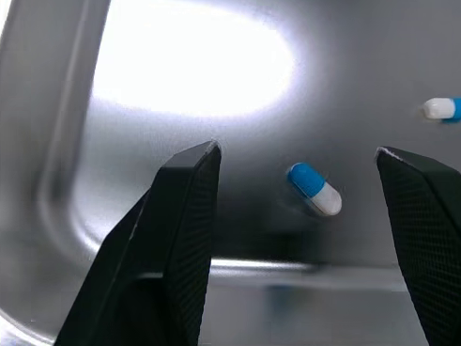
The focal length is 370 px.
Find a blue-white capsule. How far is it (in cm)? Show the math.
Pixel: (303, 177)
Edge pixels: (293, 166), (338, 211)
Size in the image = √((338 - 293)² + (211 - 166)²) = 64 px
True size ≈ 2.1 cm
Depth = focal length · true size / size in the image = 370 · 2.1 / 64 = 12.1 cm
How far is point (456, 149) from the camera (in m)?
0.140
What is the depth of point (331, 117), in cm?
13.3
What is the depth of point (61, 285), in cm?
9.8
